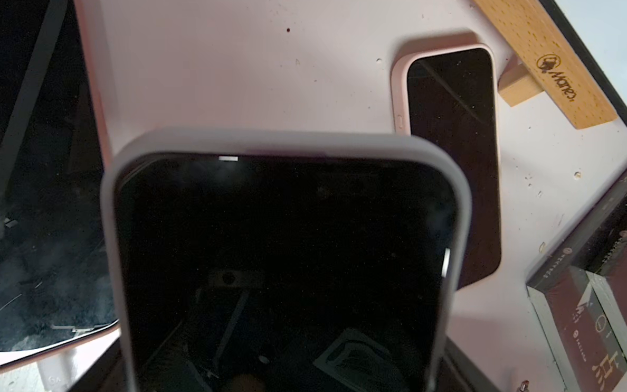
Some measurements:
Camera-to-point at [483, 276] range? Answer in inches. 10.7
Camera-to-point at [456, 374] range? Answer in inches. 3.3
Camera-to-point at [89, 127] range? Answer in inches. 5.6
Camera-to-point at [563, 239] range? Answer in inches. 12.9
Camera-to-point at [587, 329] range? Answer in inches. 13.3
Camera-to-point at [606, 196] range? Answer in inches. 13.2
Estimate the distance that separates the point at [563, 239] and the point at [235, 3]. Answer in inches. 12.6
